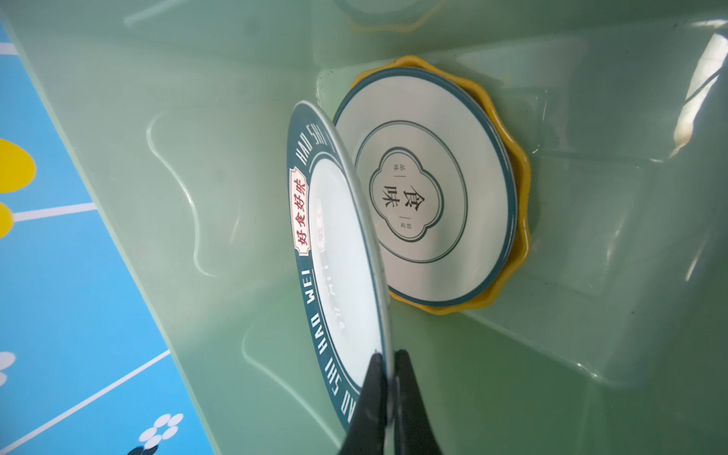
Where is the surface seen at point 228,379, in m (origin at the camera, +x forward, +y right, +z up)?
(0.204, -0.126, -0.120)

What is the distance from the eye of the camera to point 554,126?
148mm

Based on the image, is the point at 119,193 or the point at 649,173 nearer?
the point at 649,173

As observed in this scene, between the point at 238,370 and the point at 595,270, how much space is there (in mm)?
271

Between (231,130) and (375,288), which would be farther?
(231,130)

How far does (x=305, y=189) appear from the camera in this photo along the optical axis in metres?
0.180

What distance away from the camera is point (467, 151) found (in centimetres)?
15.8

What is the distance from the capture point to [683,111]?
0.380 ft

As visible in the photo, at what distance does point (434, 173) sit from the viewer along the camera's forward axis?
0.602 feet

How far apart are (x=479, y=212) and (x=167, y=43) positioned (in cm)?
23.1

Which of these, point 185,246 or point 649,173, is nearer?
point 649,173

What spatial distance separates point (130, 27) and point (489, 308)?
0.990 feet

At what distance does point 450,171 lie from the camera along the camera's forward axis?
0.570ft

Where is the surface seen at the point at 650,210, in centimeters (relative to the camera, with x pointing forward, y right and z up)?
(13.3, 13.9, 0.5)

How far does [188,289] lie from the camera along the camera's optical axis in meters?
0.233

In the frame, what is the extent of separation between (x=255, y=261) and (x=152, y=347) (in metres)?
0.127

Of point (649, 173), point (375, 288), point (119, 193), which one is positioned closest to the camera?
point (375, 288)

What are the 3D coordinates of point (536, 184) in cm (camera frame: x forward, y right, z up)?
(16.3, 9.7, 2.2)

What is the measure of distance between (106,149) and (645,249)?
34.1 centimetres

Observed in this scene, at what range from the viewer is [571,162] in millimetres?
148

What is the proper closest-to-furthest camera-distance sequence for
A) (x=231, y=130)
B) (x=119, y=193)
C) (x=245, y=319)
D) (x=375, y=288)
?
(x=375, y=288), (x=119, y=193), (x=231, y=130), (x=245, y=319)

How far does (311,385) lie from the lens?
19.4 centimetres

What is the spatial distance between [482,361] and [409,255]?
0.095m
